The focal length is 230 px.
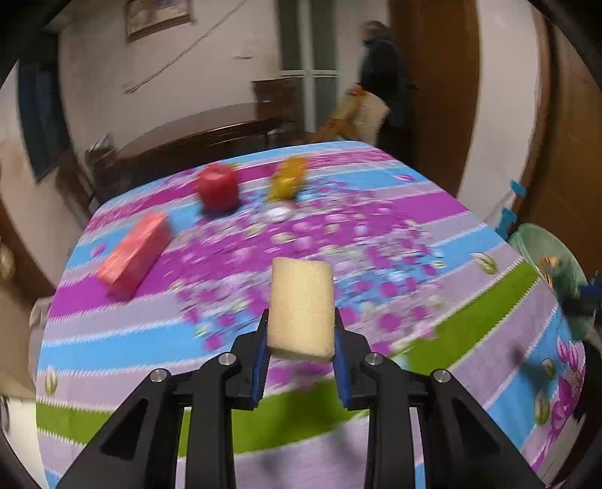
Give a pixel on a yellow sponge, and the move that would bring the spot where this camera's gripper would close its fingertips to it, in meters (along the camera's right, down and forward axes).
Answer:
[302, 306], offset (0.001, -0.013, -0.030)

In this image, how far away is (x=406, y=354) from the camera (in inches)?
6.80

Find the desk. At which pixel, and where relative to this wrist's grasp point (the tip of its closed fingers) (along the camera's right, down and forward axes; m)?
(470,330), offset (0.171, 0.041, 0.048)

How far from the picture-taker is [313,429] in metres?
0.135

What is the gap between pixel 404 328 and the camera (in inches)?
7.58

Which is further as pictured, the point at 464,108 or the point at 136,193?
the point at 464,108

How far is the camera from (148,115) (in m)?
1.410

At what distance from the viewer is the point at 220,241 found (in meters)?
0.293

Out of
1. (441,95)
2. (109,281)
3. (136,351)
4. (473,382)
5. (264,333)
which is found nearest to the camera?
(264,333)

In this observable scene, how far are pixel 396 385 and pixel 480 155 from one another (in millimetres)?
1603

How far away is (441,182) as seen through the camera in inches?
64.06

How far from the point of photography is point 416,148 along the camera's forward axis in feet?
5.727

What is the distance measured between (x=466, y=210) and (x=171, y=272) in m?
0.478

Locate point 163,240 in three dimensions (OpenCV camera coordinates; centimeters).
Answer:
(-19.0, -2.1, 27.9)

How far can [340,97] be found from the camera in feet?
6.444

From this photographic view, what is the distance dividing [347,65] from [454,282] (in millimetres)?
2470

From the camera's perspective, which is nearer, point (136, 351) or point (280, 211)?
point (136, 351)

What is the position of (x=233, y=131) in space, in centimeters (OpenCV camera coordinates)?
(-29.6, -54.3, 87.0)

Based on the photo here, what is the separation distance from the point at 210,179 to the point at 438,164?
6.300 ft
